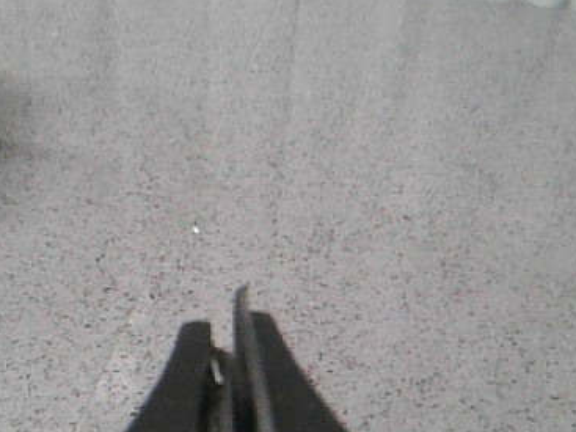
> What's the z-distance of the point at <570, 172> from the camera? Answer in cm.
49.6
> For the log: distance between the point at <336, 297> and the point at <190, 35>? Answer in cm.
30.5
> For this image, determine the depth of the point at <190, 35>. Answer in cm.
60.4
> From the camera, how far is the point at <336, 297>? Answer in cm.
38.1
